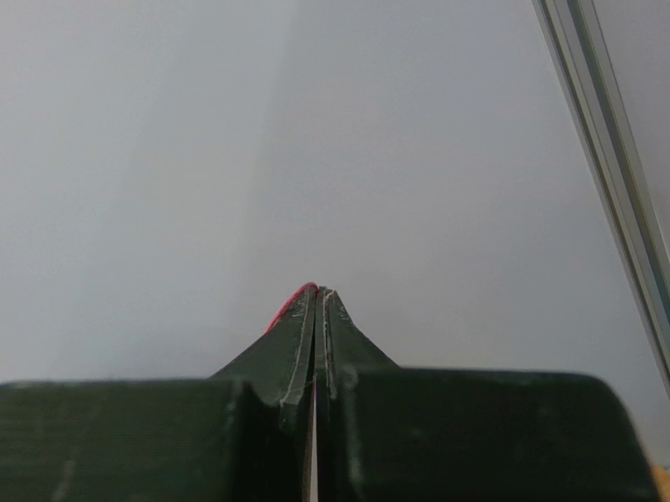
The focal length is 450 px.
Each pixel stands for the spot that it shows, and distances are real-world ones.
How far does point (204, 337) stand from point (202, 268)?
78mm

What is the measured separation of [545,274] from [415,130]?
21.9cm

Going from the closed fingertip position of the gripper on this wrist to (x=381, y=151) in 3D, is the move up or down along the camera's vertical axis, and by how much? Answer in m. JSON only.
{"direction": "up", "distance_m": 0.110}

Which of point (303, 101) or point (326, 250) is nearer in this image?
point (303, 101)

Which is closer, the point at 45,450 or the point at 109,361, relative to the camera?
the point at 45,450

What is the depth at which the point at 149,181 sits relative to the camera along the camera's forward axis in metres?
0.404

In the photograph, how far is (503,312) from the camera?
0.507 metres

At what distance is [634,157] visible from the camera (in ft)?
1.398

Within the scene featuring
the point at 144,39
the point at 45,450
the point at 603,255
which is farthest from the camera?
the point at 603,255

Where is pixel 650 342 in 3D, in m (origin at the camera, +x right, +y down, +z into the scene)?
(0.375, 0.109, 0.549)

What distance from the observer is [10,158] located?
1.245 ft

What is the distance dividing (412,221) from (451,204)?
42 millimetres

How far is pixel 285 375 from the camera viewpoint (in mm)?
77

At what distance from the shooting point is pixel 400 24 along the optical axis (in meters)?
0.390

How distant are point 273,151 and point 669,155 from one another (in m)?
0.339

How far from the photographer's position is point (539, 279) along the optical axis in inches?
19.67

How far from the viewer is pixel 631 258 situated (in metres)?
0.488

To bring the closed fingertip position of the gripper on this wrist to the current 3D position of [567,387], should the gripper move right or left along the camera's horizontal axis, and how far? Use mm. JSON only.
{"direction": "right", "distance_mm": 25}

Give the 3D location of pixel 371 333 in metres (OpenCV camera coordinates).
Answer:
(0.039, 0.090, 0.493)

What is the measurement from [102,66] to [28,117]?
80 mm

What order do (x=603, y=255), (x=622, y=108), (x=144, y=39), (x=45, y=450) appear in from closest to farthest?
(x=45, y=450) → (x=144, y=39) → (x=622, y=108) → (x=603, y=255)

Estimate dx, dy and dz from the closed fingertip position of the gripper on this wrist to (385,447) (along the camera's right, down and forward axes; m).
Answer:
(0.011, -0.003, -0.118)

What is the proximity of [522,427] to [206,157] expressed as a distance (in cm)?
40.6

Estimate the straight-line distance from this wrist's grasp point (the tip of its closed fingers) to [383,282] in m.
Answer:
0.330

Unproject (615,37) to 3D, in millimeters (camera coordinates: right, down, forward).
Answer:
(228, -174, 372)

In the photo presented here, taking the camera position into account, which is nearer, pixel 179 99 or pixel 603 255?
pixel 179 99

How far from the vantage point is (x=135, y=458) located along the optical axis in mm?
30
